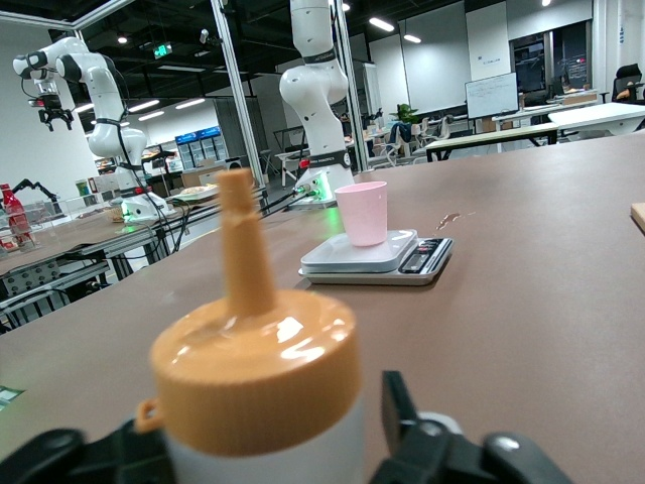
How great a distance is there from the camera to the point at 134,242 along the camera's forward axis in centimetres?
150.0

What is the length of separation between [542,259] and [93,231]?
1738mm

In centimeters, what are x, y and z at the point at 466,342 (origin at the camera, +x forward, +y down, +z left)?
(35.4, 9.0, -12.8)

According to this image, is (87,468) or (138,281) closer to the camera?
(87,468)

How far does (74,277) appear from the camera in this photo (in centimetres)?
134.8

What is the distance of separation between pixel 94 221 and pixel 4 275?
918mm

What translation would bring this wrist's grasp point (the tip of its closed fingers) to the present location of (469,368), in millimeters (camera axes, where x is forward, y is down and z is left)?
(153, 42, -128)

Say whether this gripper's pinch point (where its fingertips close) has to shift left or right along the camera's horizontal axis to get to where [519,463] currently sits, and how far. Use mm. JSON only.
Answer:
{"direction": "right", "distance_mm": 58}

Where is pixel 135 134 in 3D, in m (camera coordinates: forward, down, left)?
(1.675, -0.472, 0.819)

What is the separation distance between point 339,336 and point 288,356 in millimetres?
14

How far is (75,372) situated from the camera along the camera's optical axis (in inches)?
17.39

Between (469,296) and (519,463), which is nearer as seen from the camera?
(519,463)

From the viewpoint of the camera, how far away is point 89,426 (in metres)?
0.340

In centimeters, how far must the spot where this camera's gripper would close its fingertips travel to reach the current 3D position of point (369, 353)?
21.5

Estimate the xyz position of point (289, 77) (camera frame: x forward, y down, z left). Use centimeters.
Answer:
(105.7, -45.3, 9.6)

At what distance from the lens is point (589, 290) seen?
0.400 meters

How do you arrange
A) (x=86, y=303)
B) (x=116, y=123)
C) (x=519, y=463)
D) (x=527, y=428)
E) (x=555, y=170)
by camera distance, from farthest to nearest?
1. (x=116, y=123)
2. (x=555, y=170)
3. (x=86, y=303)
4. (x=527, y=428)
5. (x=519, y=463)

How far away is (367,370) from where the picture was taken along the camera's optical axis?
34.2cm

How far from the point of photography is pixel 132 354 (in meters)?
0.458

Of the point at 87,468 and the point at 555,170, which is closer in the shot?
the point at 87,468

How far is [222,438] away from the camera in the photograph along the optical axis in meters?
0.090

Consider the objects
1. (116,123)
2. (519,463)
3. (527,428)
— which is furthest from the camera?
(116,123)

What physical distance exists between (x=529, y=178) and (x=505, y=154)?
573 millimetres

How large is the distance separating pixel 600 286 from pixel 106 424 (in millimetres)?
495

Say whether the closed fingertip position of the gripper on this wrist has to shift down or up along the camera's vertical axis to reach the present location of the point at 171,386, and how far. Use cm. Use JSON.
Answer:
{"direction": "up", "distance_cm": 2.5}

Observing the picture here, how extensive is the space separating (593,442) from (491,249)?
1.191ft

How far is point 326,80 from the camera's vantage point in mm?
1068
